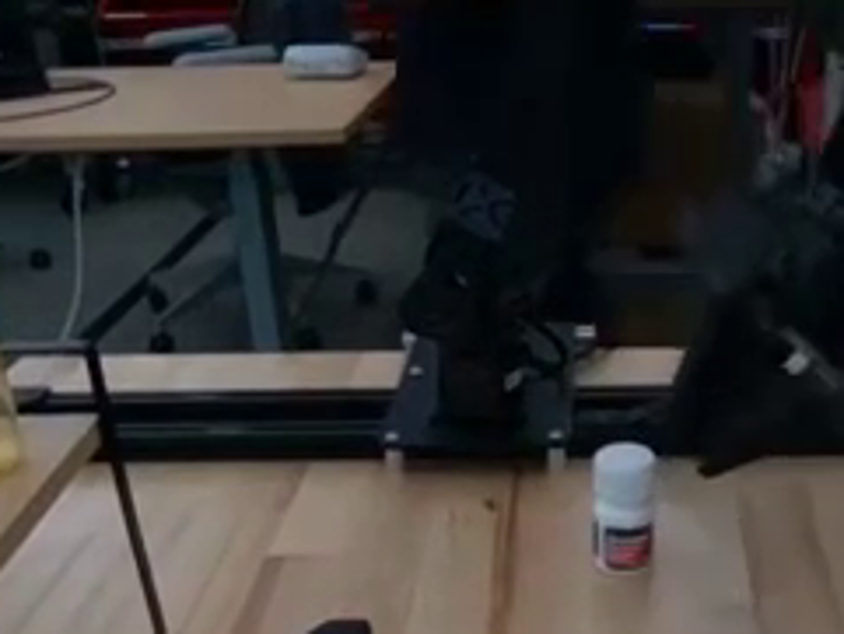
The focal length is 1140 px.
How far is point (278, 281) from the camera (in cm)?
273.2
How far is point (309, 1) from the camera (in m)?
2.824
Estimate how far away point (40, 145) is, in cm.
214.6
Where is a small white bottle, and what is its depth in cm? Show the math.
Location: (621, 460)
Edges: (623, 446), (623, 572)
Apparent size = 572 - 446 = 126 px
Actual size ≈ 7.4 cm
Distance = focal length × actual size / apparent size = 1140 × 7.4 / 126 = 67.0 cm
